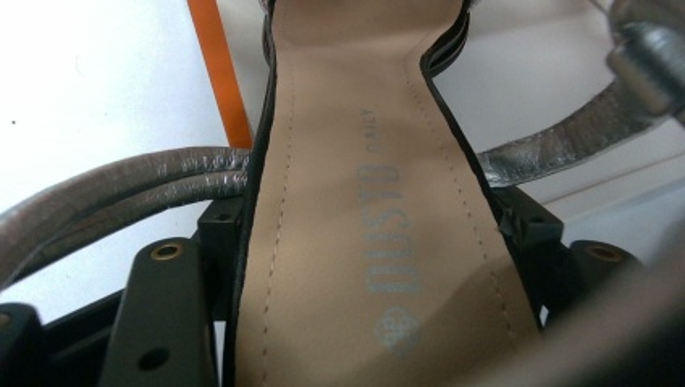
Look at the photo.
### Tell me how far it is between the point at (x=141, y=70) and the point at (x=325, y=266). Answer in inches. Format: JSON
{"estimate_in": 6.2}

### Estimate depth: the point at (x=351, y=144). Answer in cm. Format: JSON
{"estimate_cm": 8.6}

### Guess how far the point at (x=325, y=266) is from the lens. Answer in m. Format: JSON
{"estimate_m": 0.063}

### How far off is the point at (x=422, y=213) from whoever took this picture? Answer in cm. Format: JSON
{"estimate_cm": 7.2}

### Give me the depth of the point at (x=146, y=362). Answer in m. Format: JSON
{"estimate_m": 0.048}

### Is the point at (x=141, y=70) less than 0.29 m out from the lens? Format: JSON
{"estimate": true}

